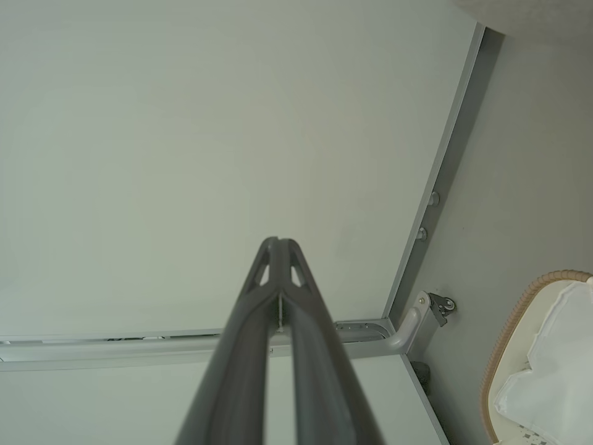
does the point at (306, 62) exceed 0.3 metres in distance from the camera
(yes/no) yes
